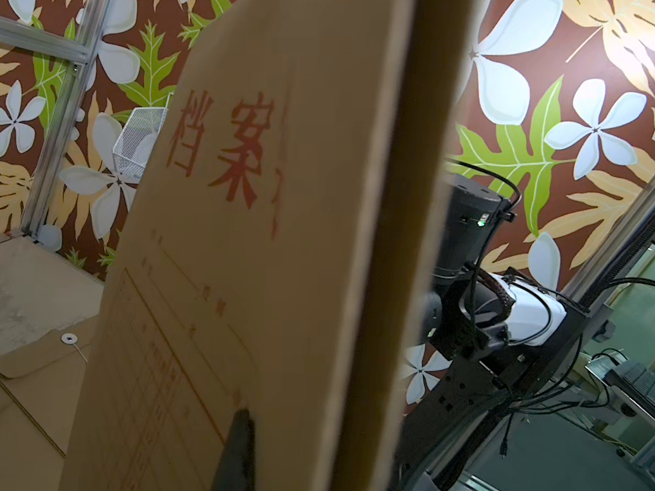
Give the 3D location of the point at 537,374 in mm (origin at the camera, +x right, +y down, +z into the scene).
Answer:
(223, 130, 467)

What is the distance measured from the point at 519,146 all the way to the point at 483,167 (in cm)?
6.3

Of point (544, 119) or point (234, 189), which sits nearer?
point (234, 189)

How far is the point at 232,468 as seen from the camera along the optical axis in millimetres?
72

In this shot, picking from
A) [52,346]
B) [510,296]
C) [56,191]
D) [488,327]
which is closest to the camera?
[488,327]

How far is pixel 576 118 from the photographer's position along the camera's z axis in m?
0.692

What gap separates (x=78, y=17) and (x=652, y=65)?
986 mm

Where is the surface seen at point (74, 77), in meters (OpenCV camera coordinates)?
(-0.514, -0.322, 0.662)

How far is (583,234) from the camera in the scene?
74.7 centimetres

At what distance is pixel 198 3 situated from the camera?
0.645 m

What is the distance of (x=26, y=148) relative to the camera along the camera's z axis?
2.121 feet

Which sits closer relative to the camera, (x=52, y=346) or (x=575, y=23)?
(x=52, y=346)

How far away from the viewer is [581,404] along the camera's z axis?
837mm

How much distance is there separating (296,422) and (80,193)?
88.5 cm

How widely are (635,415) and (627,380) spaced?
189mm

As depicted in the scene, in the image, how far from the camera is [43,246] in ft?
2.473

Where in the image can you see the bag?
(251, 240)

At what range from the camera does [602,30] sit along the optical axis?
0.656 m
